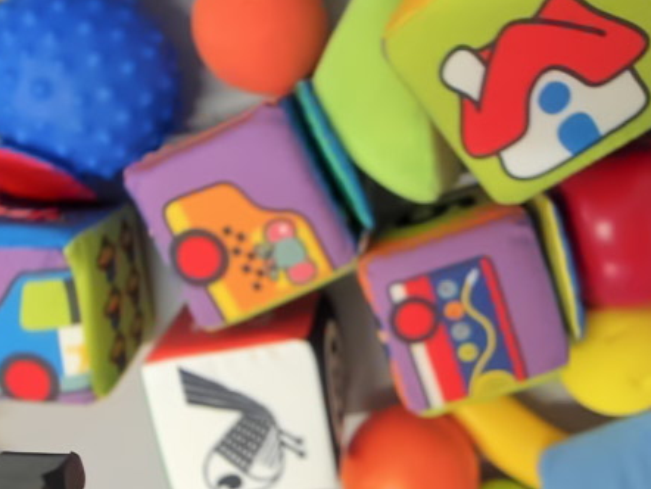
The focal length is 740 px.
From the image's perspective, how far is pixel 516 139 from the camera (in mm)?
250

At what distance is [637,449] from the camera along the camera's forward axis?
0.352 m

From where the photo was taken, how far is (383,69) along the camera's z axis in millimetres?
296

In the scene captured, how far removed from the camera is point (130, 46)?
0.319 meters

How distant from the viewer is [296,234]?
316 mm

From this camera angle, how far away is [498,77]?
240mm

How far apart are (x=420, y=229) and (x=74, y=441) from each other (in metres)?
0.235

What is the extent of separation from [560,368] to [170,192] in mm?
185

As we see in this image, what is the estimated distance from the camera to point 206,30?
330 millimetres

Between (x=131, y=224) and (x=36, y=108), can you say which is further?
(x=131, y=224)

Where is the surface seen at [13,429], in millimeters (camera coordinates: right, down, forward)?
(-173, 104, 431)

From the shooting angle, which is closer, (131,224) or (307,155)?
(307,155)

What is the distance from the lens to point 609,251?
0.320 m

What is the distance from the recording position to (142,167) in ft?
1.048

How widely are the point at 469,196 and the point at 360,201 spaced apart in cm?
7.2

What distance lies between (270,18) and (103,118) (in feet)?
0.263

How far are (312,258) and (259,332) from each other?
4.7cm

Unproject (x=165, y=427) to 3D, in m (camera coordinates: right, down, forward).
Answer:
(-0.072, 0.083, 0.342)

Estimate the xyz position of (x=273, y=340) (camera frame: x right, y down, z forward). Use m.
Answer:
(-0.023, 0.043, 0.332)

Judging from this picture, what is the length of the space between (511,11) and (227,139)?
13.0 centimetres
